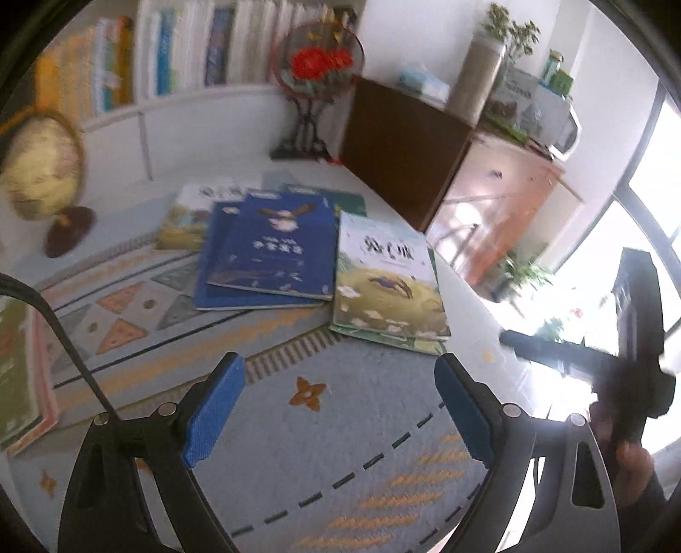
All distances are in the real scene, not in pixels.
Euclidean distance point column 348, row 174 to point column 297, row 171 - 12.5 centimetres
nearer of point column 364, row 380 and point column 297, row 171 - point column 364, row 380
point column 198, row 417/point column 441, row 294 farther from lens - point column 441, row 294
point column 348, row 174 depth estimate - 59.4 centimetres
